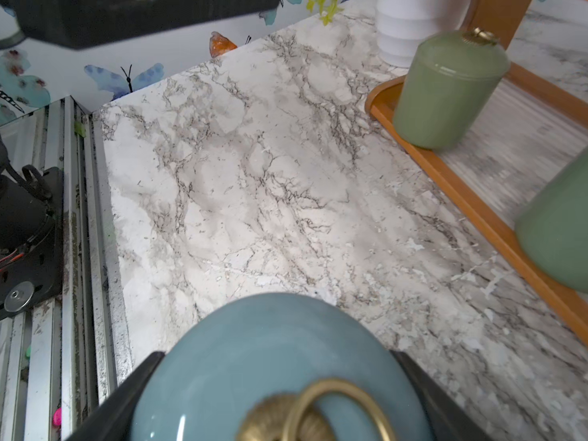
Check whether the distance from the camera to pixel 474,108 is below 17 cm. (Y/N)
N
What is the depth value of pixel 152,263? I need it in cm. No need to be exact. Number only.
27
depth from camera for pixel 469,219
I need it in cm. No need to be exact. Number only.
27
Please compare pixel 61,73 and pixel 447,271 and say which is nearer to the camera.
pixel 447,271
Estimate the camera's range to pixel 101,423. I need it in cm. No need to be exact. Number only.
6
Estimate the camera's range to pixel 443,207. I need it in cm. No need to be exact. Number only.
28
